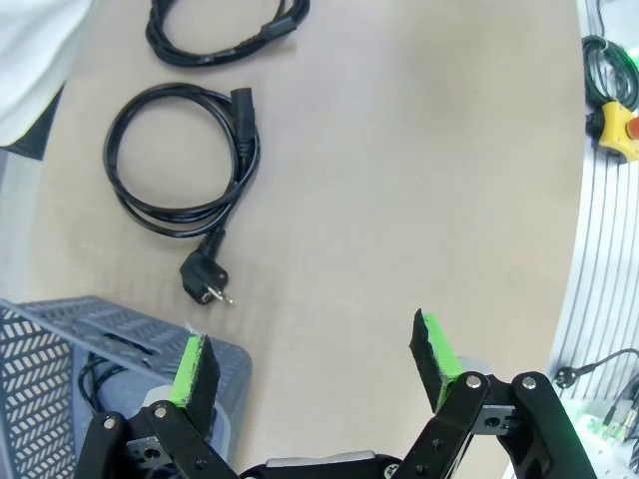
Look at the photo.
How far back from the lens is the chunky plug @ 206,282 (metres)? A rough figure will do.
0.29 metres

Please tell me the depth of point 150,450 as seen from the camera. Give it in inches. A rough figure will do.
3 inches

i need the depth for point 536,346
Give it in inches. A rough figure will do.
13 inches

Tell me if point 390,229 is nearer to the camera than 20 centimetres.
No

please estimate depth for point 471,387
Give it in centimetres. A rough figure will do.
9 centimetres

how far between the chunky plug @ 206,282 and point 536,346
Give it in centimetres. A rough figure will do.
33 centimetres

